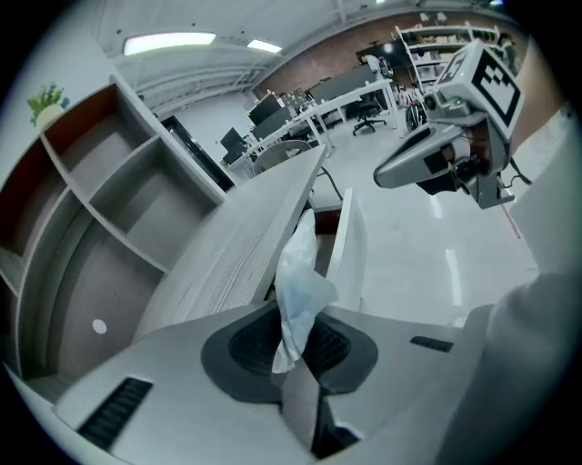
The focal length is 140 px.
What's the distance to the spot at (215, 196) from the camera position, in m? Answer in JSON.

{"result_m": 0.395}

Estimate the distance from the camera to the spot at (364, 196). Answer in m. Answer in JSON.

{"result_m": 1.150}

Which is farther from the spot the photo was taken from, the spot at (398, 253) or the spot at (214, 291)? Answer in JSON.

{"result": "spot at (398, 253)"}

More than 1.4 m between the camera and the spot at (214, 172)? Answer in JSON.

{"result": true}

